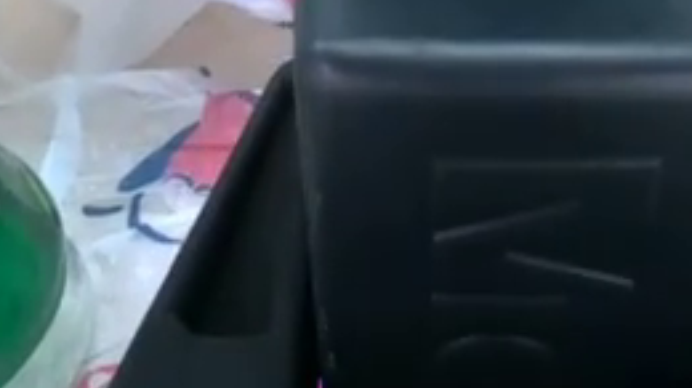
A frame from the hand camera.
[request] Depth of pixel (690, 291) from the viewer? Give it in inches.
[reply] 2.8 in
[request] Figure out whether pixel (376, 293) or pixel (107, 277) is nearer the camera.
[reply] Pixel (376, 293)
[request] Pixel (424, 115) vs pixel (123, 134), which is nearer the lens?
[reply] Pixel (424, 115)
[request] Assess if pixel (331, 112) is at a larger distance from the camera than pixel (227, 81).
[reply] No
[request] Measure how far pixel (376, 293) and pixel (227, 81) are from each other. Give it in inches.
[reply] 6.1 in
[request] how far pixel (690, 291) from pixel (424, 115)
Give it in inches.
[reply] 1.2 in
